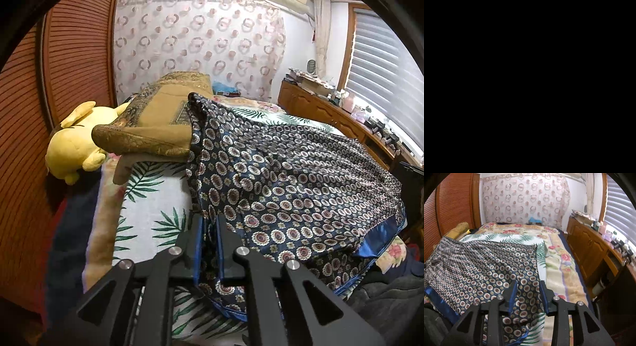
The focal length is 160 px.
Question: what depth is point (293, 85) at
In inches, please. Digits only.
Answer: 68.7

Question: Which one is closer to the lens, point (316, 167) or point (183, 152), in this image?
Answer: point (183, 152)

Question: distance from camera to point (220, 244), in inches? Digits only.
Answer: 3.4

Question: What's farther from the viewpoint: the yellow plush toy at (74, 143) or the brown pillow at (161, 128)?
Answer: yellow plush toy

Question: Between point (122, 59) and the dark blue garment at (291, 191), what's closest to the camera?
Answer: dark blue garment at (291, 191)

